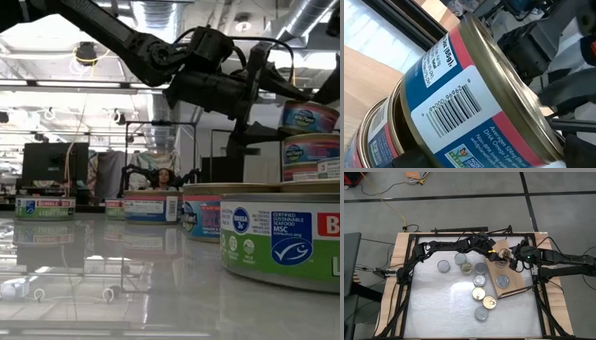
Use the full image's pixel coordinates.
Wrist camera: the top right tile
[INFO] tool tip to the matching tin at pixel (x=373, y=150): 7.1 cm
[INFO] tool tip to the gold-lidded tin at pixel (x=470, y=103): 4.2 cm
